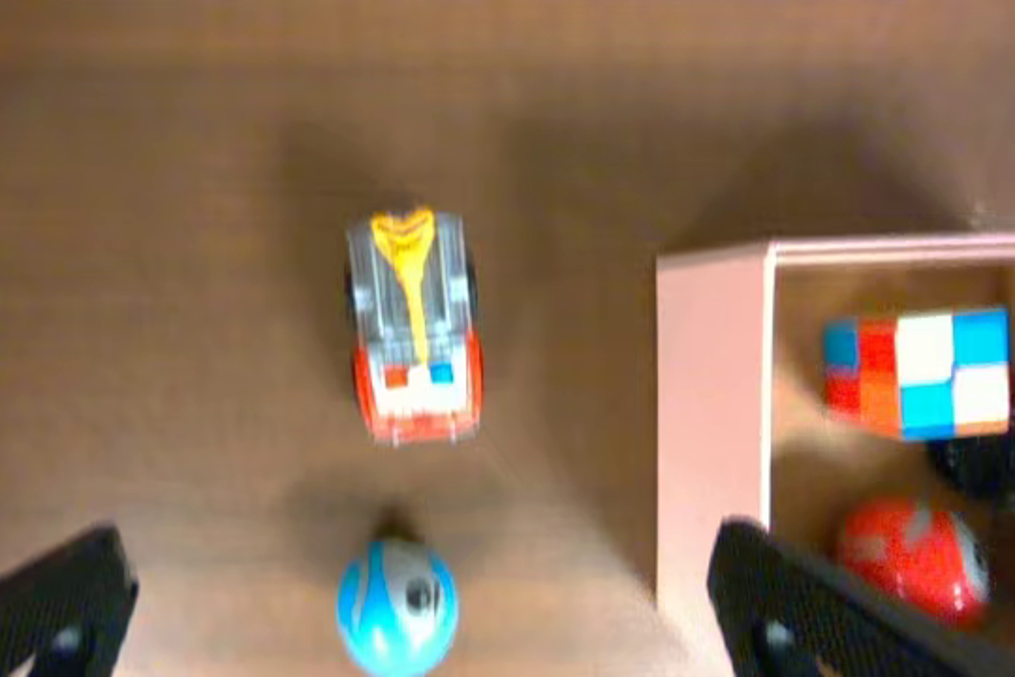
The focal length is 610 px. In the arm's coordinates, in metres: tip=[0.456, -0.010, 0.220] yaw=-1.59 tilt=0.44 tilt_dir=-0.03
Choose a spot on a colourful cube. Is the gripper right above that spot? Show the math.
Colourful cube: at (916, 365)
Going straight down, the gripper lands at: (420, 414)
Offset right in the image ~ 0.226 m
Offset up in the image ~ 0.022 m
Image right, in the arm's axes = (cos(yaw), sin(yaw)) = (cos(-1.59), sin(-1.59)) = (-0.019, -1.000)
Image up, in the arm's axes = (-sin(yaw), cos(yaw)) = (1.000, -0.019)
Move = offset right * image right + offset up * image up = 0.226 * (-0.019, -1.000) + 0.022 * (1.000, -0.019) = (0.018, -0.226) m
New position = tip + move = (0.456, -0.010) + (0.018, -0.226) = (0.474, -0.236) m
Distance to move = sqrt(0.018**2 + (-0.226)**2) = 0.227 m
Lined up (within 0.02 m)? 0.227 >= 0.02, so no
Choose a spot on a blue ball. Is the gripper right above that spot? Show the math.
Blue ball: at (397, 595)
Going straight down, the gripper lands at: (420, 414)
Offset right in the image ~ -0.009 m
Offset up in the image ~ -0.084 m
Image right, in the arm's axes = (cos(yaw), sin(yaw)) = (cos(-1.59), sin(-1.59)) = (-0.019, -1.000)
Image up, in the arm's axes = (-sin(yaw), cos(yaw)) = (1.000, -0.019)
Move = offset right * image right + offset up * image up = -0.009 * (-0.019, -1.000) + (-0.084) * (1.000, -0.019) = (-0.084, 0.011) m
New position = tip + move = (0.456, -0.010) + (-0.084, 0.011) = (0.372, 0.001) m
Distance to move = sqrt((-0.084)**2 + 0.011**2) = 0.085 m
Lined up (within 0.02 m)? 0.085 >= 0.02, so no
